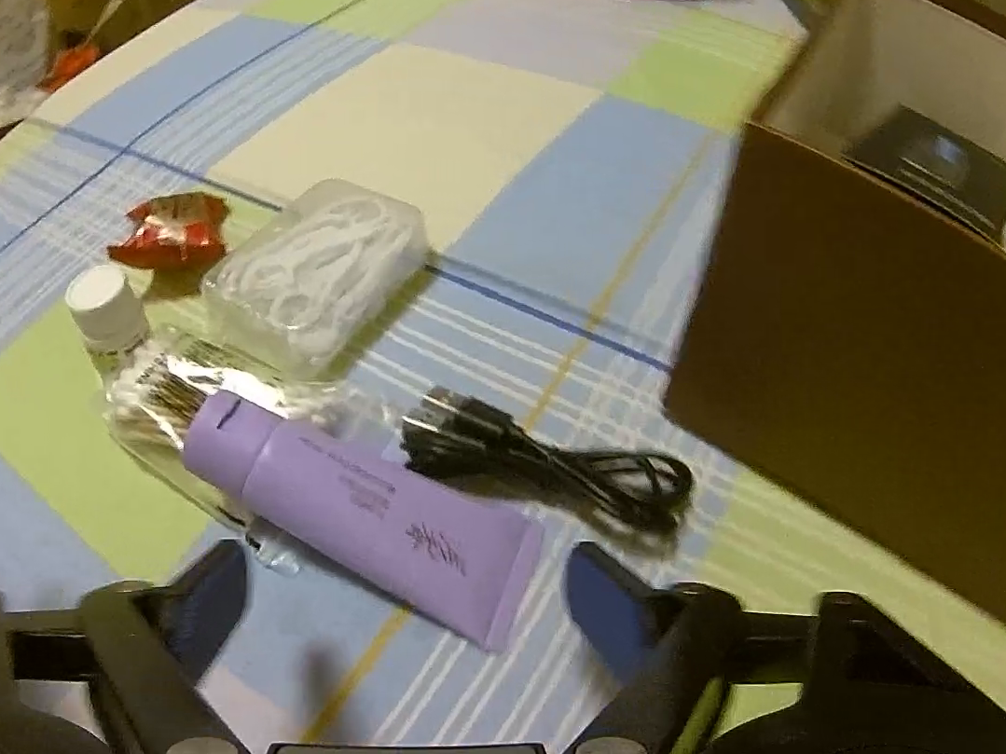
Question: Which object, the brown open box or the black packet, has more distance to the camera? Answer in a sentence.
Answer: Of the brown open box and the black packet, the more distant from the viewpoint is the black packet.

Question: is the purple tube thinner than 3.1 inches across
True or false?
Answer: True.

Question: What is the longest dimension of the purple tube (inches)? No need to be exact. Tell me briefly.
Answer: End to end, the purple tube spans about 4 inches.

